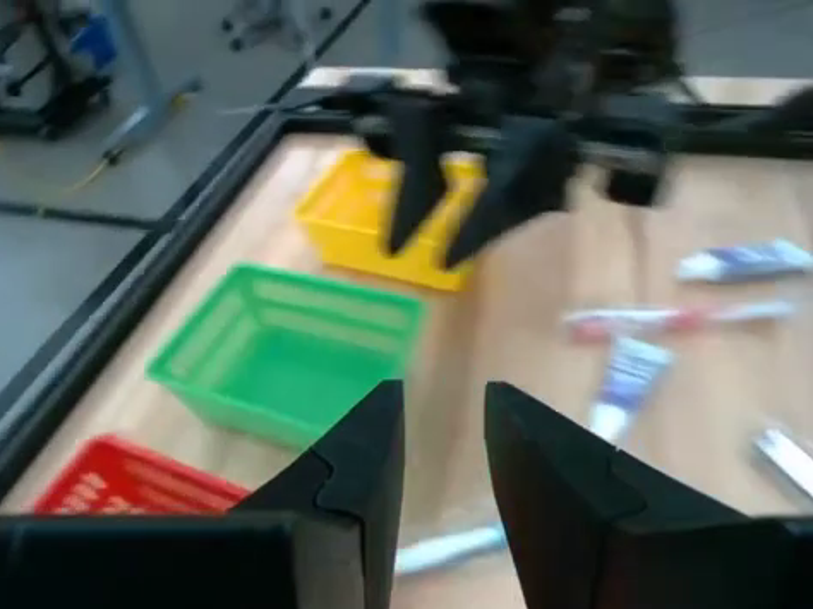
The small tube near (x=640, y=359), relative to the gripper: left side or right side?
Right, that's it.
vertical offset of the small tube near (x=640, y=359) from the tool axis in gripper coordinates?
It's 0.10 meters down.
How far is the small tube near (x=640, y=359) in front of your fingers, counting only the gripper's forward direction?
Roughly 0.25 meters.
